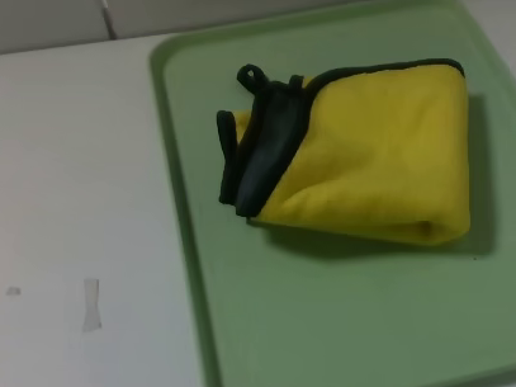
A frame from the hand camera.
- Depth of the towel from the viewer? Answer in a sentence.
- It's roughly 50.3cm from the lens.
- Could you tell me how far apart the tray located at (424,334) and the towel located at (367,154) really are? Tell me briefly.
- 12.7cm or so.
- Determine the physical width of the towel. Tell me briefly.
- The towel: about 16.1cm.
